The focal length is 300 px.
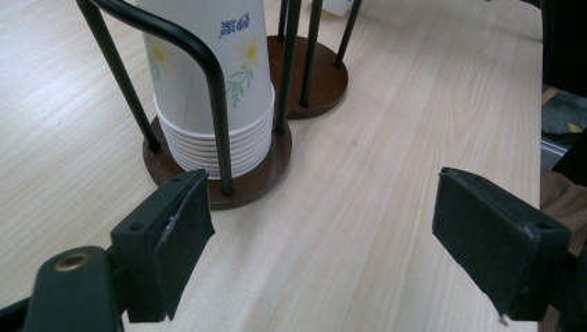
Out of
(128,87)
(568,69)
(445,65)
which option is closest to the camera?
(128,87)

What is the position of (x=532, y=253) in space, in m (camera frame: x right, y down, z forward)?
(0.050, 0.018, 0.062)

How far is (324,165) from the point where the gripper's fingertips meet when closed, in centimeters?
12.0

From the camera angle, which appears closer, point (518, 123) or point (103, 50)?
point (103, 50)

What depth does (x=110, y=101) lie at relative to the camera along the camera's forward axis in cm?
24.6

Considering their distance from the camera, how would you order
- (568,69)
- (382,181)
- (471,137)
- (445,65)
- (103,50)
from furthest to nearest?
(568,69), (445,65), (471,137), (382,181), (103,50)

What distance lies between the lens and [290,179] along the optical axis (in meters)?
0.222

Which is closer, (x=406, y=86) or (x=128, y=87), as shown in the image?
(x=128, y=87)

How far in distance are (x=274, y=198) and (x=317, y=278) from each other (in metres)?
0.061

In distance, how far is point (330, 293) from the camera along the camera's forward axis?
0.589 ft

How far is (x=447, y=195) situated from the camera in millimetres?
89

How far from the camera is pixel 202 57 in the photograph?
0.104m

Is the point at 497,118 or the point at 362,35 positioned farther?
the point at 362,35

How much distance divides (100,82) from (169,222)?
0.245 metres

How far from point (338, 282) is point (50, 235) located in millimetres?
178

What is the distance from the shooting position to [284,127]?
0.229 metres

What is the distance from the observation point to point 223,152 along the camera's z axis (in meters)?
0.154

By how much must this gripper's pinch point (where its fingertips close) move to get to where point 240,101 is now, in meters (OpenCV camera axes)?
(-0.037, -0.041, 0.043)

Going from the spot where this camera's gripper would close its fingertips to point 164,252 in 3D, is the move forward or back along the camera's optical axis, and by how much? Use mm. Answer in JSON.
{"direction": "back", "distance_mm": 46}

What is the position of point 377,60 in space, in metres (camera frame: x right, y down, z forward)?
(0.089, -0.113, 0.319)

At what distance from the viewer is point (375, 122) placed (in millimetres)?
265

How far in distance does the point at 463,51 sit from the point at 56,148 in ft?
1.337

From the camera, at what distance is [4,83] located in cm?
24.4

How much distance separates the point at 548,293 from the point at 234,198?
161 mm

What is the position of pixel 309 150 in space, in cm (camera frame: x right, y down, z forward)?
(1.2, -1.3, 24.0)

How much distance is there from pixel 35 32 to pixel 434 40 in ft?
1.369

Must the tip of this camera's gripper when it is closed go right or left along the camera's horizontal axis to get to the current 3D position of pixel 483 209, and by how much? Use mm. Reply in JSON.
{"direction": "right", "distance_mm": 38}
